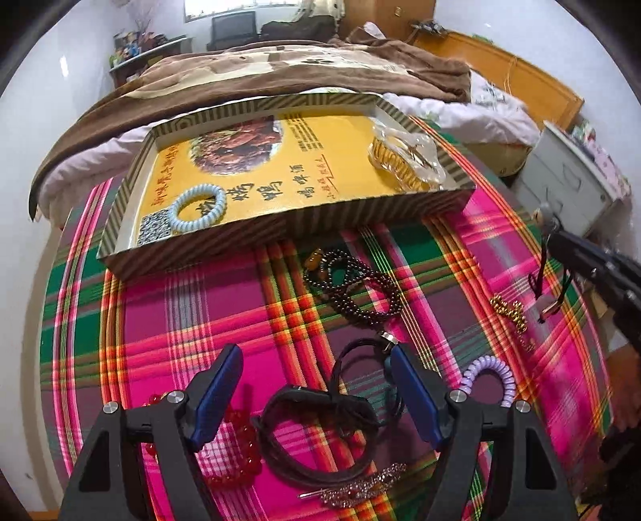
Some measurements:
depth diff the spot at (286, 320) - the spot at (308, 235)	-0.031 metres
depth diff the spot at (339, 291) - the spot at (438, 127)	-0.160 metres
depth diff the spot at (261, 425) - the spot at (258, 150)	-0.130 metres
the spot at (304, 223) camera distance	0.167 metres
